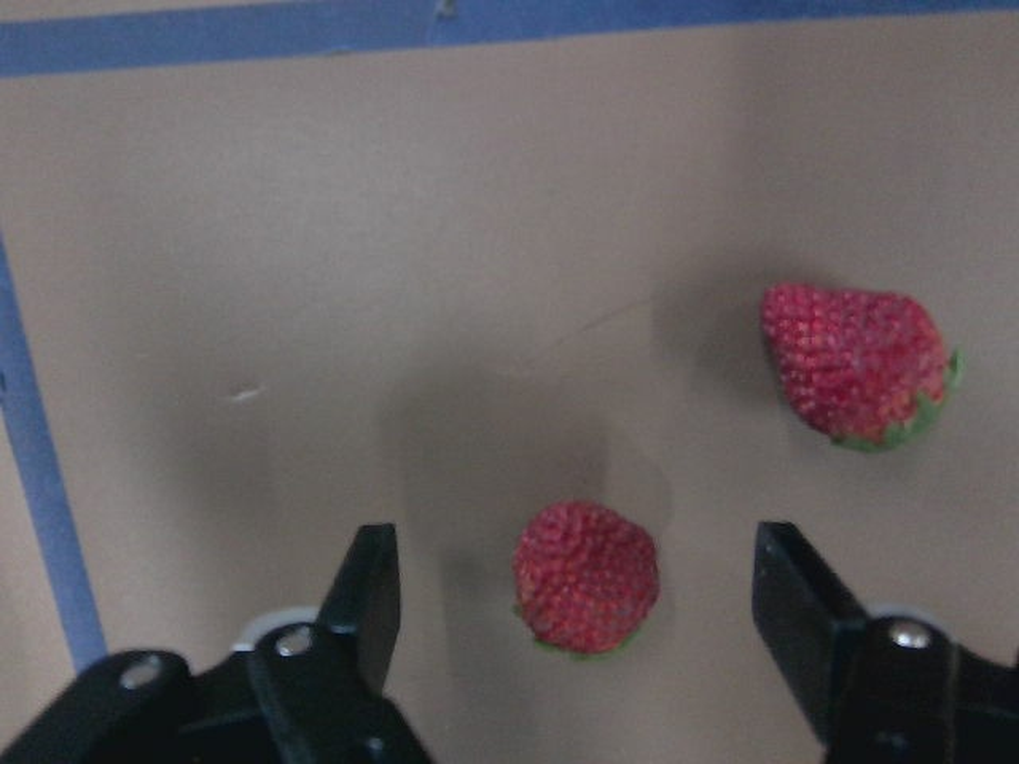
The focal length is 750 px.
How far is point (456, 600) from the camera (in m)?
0.181
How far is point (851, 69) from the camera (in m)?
0.144
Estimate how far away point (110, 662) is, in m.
0.100
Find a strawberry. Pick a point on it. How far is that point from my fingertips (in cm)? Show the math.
Where the fingertips would meet: pixel (575, 559), depth ~ 15.9 cm
Strawberry: pixel (868, 374), depth ~ 13.4 cm
Forward = object depth - fingertip depth = 13.4 - 15.9 = -2.5 cm
Right of the fingertips ~ 5.1 cm
Down from the fingertips ~ -3.9 cm
Total distance = sqrt(forward**2 + right**2 + down**2) = sqrt((-2.5)**2 + 5.1**2 + (-3.9)**2) = 6.9 cm
